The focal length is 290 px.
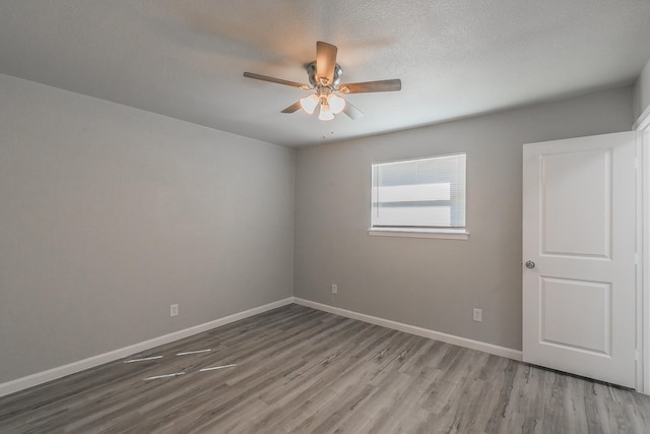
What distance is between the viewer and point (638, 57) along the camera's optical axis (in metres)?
1.95

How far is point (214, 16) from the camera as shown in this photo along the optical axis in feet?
5.25

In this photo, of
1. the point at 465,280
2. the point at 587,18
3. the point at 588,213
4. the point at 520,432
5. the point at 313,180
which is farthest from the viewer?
the point at 313,180

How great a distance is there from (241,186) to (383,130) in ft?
6.65

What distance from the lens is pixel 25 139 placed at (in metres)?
2.36

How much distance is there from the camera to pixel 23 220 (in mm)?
2348

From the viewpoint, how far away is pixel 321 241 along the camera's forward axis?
4.41 meters

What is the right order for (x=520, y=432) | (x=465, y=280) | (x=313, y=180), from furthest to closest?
1. (x=313, y=180)
2. (x=465, y=280)
3. (x=520, y=432)

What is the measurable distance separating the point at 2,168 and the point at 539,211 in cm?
453

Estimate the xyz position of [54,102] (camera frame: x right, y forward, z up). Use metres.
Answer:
(-2.32, 2.48, 0.98)

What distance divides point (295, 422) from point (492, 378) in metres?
1.75

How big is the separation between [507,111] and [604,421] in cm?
264

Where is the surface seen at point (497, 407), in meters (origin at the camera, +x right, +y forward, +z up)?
(1.28, 2.15, -1.41)

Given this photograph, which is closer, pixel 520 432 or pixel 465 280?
pixel 520 432

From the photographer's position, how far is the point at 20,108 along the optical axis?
233cm

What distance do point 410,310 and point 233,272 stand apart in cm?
234

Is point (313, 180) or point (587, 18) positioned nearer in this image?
point (587, 18)

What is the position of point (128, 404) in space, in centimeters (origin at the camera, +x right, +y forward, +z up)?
(-147, 217, -140)

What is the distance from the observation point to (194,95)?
2625 millimetres

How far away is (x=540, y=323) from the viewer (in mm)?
2666

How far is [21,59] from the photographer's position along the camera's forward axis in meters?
2.04

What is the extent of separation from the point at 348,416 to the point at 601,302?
7.52 feet

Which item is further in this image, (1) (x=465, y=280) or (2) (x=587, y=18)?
(1) (x=465, y=280)
